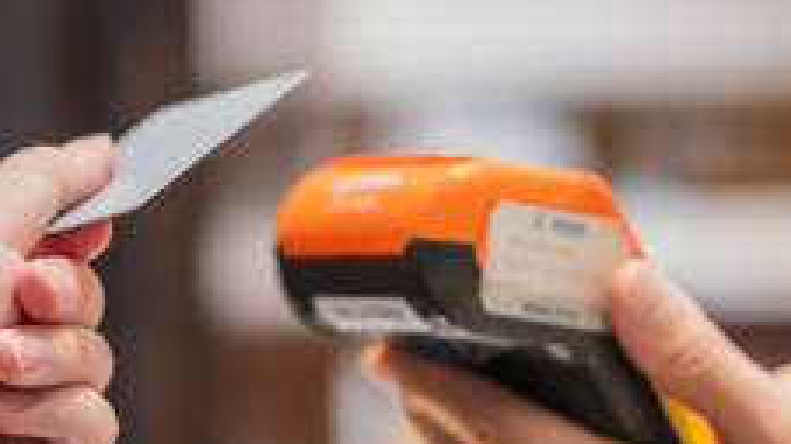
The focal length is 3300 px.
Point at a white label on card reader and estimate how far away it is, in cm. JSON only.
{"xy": [551, 267], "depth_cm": 86.5}
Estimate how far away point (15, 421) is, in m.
0.869
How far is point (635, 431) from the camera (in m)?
0.914
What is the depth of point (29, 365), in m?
0.849
